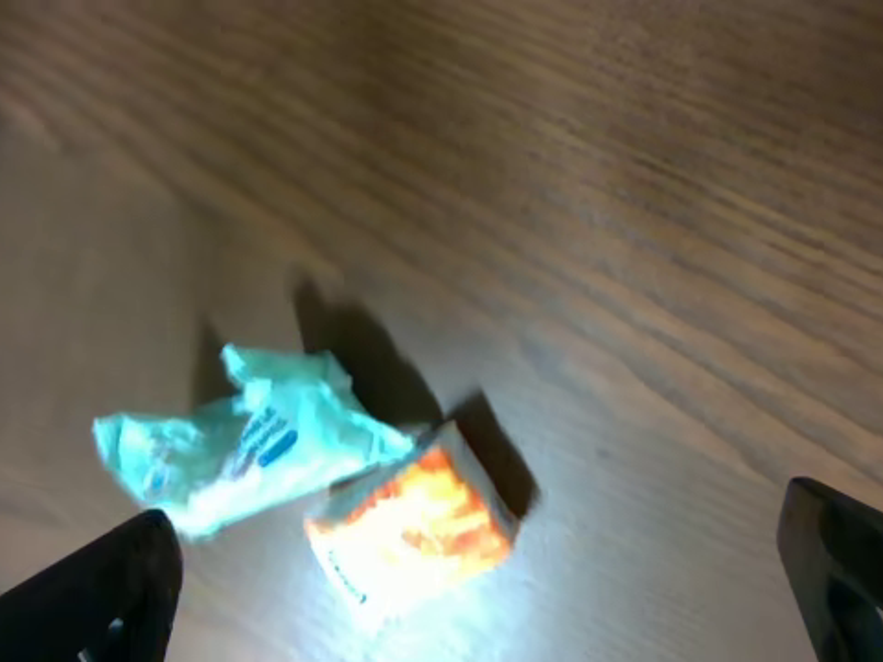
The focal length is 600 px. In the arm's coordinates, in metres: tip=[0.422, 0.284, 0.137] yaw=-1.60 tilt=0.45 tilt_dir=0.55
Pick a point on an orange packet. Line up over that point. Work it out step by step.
Orange packet: pixel (414, 526)
Going straight down, the gripper lands at: (554, 396)
Error right in the picture ~ -0.049 m
Error up in the picture ~ -0.046 m
Picture right, in the arm's axes = (cos(yaw), sin(yaw)) = (cos(-1.60), sin(-1.60)) = (-0.029, -1.000)
Picture up, in the arm's axes = (-sin(yaw), cos(yaw)) = (1.000, -0.029)
Move = error right * picture right + error up * picture up = -0.049 * (-0.029, -1.000) + (-0.046) * (1.000, -0.029) = (-0.045, 0.050) m
Target = tip + move = (0.422, 0.284) + (-0.045, 0.050) = (0.377, 0.334) m
Distance to move = sqrt((-0.045)**2 + 0.050**2) = 0.067 m
Already lined up (within 0.02 m)? 0.067 >= 0.02, so no
